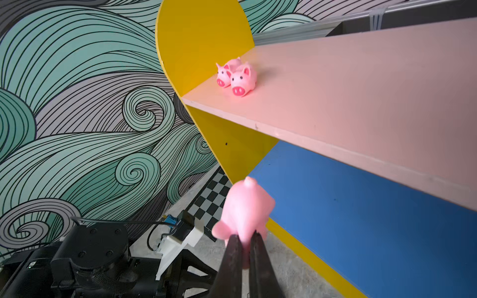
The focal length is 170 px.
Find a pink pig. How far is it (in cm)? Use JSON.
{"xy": [245, 206], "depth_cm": 9.6}
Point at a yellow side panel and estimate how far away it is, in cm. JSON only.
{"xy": [201, 39], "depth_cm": 29.0}
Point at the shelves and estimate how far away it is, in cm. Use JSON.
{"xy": [240, 149], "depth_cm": 43.1}
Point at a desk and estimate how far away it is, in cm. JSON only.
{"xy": [291, 271], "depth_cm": 40.6}
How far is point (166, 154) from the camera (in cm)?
67.9
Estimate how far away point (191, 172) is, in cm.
76.6
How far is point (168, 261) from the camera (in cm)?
25.9
